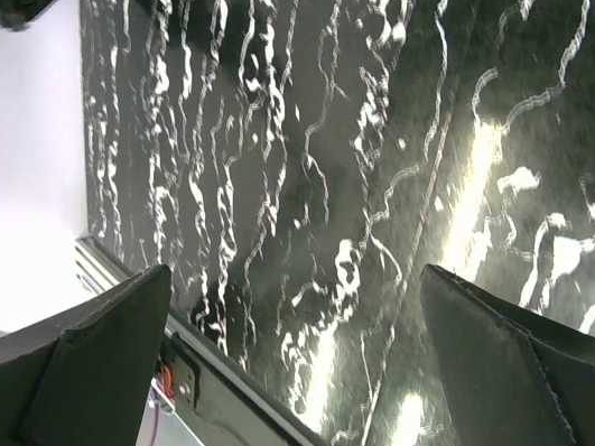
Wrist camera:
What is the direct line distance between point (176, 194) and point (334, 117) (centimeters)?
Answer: 26 centimeters
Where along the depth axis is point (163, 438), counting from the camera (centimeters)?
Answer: 68 centimeters
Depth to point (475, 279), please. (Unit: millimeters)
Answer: 283 millimeters
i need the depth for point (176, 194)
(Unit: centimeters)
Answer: 53 centimeters
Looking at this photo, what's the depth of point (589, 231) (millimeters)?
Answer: 233 millimeters
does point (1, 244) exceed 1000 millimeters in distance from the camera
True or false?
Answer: false
